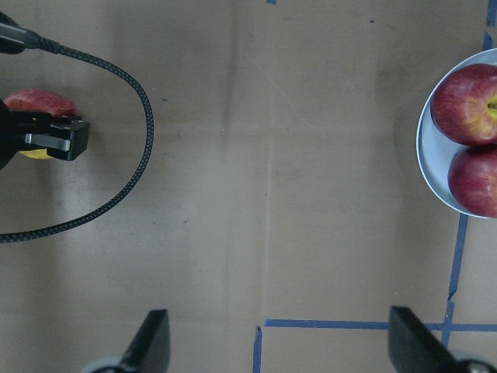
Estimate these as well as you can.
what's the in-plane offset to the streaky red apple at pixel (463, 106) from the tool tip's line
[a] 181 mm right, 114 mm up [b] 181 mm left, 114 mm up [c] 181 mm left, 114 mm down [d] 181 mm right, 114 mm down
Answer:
a
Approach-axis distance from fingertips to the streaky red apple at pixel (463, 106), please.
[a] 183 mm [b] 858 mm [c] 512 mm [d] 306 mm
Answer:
a
